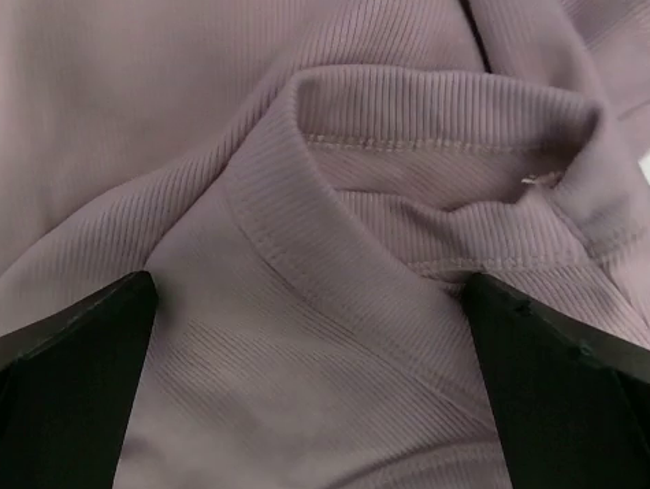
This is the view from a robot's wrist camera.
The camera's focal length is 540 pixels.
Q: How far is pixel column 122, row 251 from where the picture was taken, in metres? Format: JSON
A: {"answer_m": 0.130}
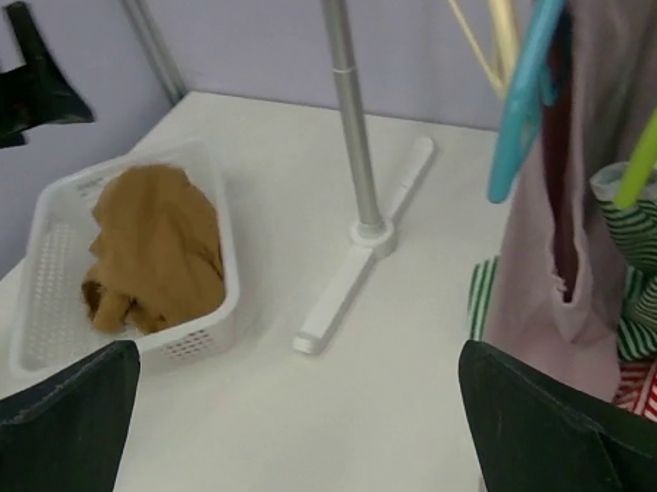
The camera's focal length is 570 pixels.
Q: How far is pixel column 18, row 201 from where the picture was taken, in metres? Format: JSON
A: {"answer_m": 0.889}
